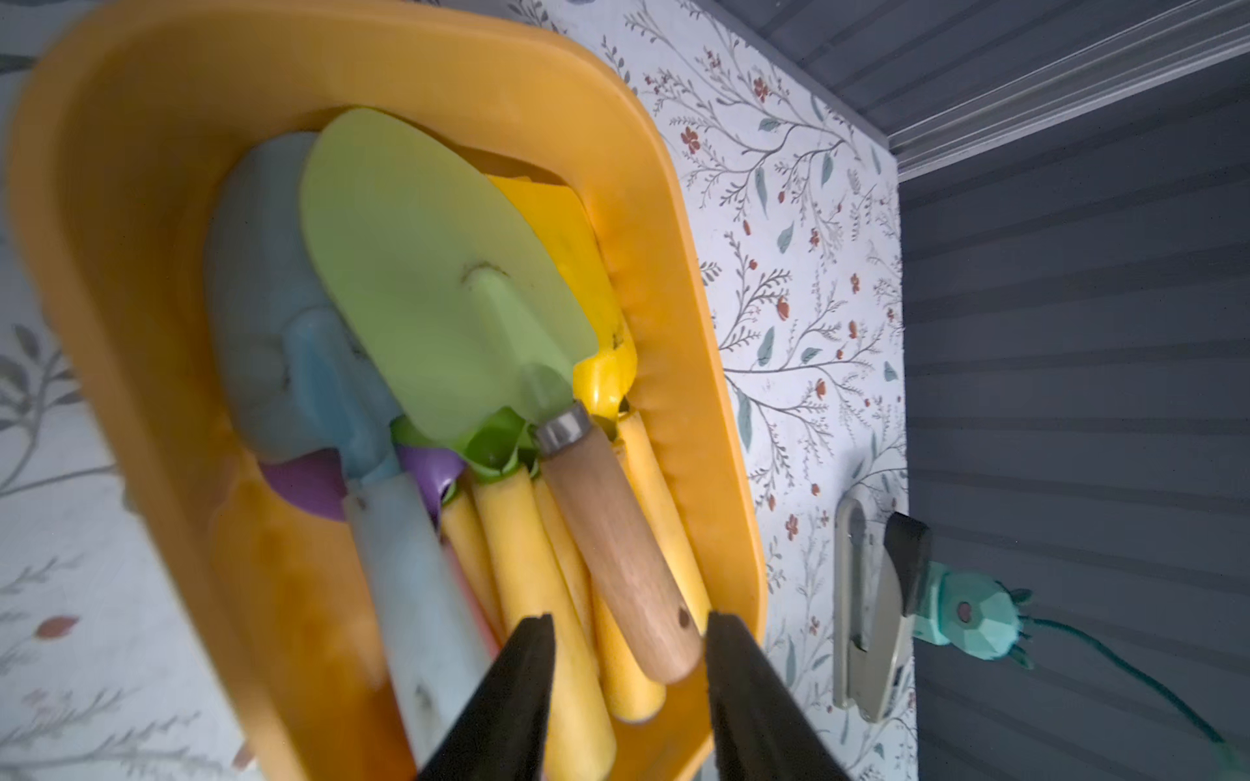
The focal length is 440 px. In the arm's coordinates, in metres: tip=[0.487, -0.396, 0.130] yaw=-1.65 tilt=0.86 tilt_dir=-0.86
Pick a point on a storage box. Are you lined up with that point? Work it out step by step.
Storage box: at (166, 82)
Spot straight below the gripper: (518, 579)
Error right in the picture ≈ -0.083 m
Error up in the picture ≈ 0.111 m
Picture right, in the arm's axes = (cos(yaw), sin(yaw)) = (cos(-1.65), sin(-1.65)) = (-0.079, -0.997)
Picture up, in the arm's axes = (-sin(yaw), cos(yaw)) = (0.997, -0.079)
Move = error right * picture right + error up * picture up = -0.083 * (-0.079, -0.997) + 0.111 * (0.997, -0.079) = (0.117, 0.074) m
Goal = tip + move = (0.487, -0.396) + (0.117, 0.074) = (0.604, -0.322) m
Distance to move = sqrt(0.117^2 + 0.074^2) = 0.138 m
Lined up (within 0.02 m)? 0.138 >= 0.02, so no
